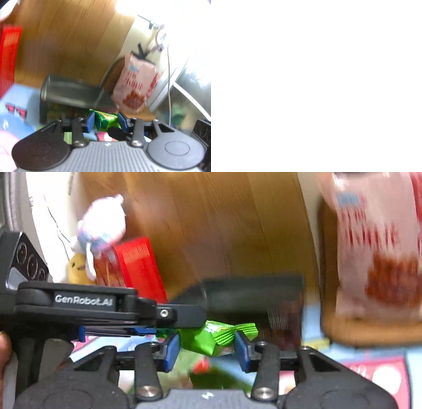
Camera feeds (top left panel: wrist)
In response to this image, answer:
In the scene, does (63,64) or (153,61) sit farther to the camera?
(153,61)

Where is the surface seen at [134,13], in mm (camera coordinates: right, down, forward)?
(103, -303, 288)

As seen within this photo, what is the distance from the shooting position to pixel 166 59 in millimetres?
535

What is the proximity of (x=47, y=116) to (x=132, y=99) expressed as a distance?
1.102 feet

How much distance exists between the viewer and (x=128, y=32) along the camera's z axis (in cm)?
34.4

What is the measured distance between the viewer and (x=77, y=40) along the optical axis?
0.281 meters

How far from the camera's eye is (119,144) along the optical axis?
0.200ft

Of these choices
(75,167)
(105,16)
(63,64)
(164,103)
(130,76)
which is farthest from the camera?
(164,103)

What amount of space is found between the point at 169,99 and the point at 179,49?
16.07 inches

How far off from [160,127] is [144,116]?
0.430m

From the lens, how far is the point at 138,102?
16.97 inches

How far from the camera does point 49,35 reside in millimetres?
232

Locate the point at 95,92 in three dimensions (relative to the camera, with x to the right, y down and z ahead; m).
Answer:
(-0.039, 0.006, 0.317)

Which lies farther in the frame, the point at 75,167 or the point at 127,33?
the point at 127,33

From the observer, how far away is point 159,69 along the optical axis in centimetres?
56.0

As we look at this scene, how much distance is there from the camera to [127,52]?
1.331ft

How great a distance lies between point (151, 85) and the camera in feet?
1.419

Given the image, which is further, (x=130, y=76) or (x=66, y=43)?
(x=130, y=76)

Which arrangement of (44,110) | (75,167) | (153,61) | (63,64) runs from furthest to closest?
1. (153,61)
2. (63,64)
3. (44,110)
4. (75,167)

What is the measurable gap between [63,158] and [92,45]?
1.085 feet

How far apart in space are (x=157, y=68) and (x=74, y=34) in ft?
1.673

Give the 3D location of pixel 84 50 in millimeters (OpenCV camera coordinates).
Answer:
(-81, -137, 312)

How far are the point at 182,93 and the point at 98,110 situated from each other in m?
0.574
